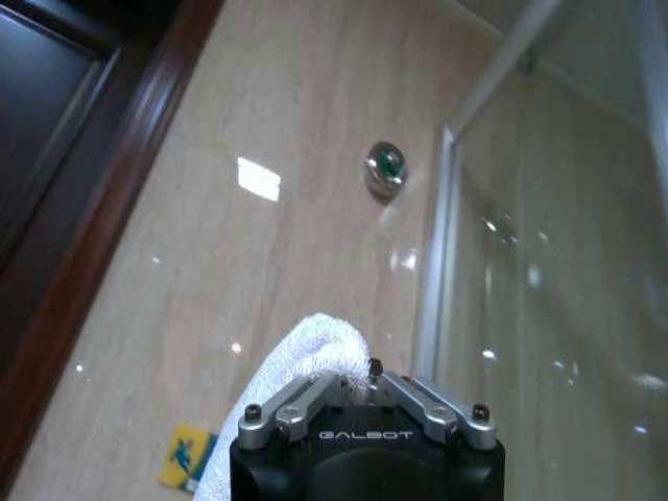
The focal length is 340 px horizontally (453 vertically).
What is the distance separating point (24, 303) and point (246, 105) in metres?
0.439

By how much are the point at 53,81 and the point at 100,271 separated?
0.387 meters

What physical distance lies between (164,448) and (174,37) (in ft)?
1.768

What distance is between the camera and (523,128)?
52.9 cm

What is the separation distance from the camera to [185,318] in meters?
0.509

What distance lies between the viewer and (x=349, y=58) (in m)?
0.752

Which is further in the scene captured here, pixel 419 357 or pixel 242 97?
pixel 242 97

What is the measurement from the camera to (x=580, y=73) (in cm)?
42.7

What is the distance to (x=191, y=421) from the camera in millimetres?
475

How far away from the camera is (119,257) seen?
508 millimetres

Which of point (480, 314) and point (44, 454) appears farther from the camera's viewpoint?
point (480, 314)

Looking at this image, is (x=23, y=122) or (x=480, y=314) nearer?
(x=480, y=314)

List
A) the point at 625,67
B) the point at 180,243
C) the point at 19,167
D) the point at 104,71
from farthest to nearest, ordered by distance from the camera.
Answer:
the point at 104,71 → the point at 19,167 → the point at 180,243 → the point at 625,67

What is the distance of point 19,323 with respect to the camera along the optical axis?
1.733 feet

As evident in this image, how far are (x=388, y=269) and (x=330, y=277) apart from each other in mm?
115

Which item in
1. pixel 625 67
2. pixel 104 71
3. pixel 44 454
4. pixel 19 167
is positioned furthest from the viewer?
pixel 104 71

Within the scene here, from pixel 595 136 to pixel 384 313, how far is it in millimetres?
352

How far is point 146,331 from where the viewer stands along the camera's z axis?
1.609ft

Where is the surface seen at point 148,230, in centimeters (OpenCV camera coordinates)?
(-29.8, -3.0, 53.0)

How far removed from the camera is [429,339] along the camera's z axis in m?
0.582

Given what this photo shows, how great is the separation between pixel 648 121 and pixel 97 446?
68.1 centimetres

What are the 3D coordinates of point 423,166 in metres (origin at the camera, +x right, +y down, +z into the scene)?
(0.184, -0.143, 0.728)

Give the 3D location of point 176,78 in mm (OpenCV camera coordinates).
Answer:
(-292, -240, 610)
